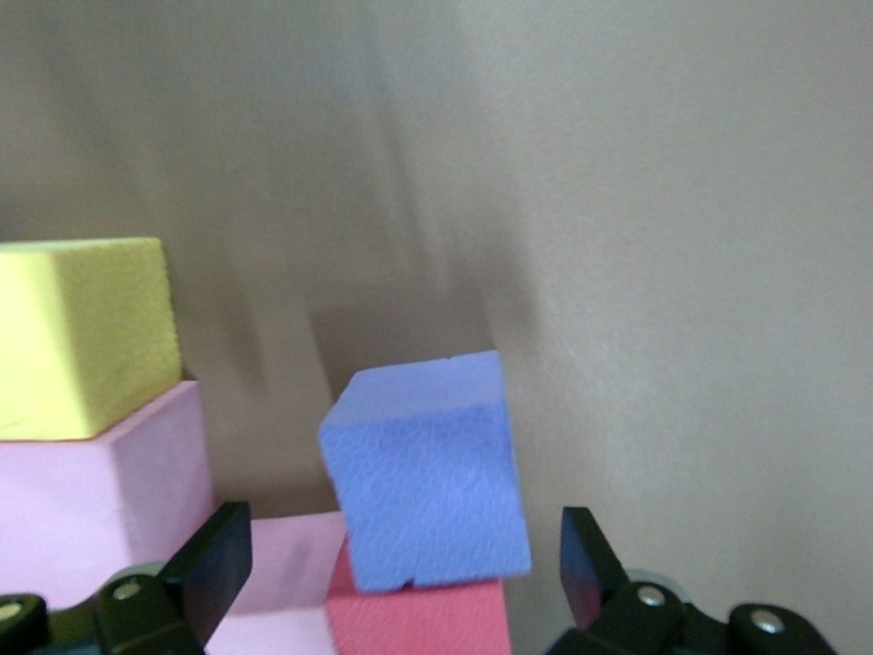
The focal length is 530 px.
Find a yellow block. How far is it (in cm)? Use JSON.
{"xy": [81, 336], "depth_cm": 16.1}
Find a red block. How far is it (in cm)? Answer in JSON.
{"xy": [423, 621], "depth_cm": 15.7}
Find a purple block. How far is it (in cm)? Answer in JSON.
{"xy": [426, 472], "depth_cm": 14.4}
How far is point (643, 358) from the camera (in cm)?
21.1
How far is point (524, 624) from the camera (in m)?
0.243
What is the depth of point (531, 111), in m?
0.191
